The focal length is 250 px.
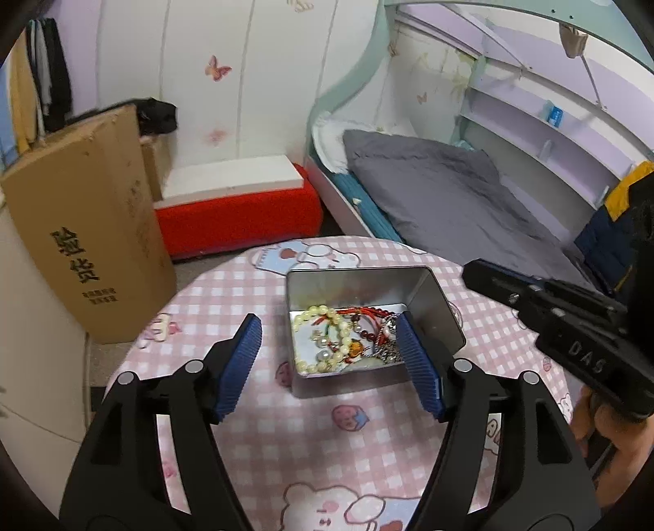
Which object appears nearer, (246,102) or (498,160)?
(246,102)

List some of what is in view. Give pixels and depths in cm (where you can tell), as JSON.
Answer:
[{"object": "silver chain", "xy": [388, 351]}, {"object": "pearl bracelet", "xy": [323, 323]}, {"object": "open metal tin", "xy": [433, 302], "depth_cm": 23.1}]

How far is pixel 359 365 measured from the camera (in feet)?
0.72

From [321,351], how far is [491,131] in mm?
1869

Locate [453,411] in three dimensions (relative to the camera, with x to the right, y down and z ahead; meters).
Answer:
(0.038, 0.049, 0.060)

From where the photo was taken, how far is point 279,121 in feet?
3.81

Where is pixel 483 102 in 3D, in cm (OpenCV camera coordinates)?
(110.2, -106.9, 131.5)

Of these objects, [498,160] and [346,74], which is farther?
[498,160]

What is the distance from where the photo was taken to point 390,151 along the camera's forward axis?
1.13 meters

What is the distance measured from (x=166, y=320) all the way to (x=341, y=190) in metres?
0.94

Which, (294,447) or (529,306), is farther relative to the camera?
(294,447)

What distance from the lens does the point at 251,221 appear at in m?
1.09

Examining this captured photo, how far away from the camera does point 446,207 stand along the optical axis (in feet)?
2.98

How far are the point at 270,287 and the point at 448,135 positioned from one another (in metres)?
1.89

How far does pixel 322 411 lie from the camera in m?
0.18

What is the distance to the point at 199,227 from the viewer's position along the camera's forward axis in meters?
0.99

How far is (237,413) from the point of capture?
17.0cm

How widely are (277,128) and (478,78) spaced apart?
149.2cm
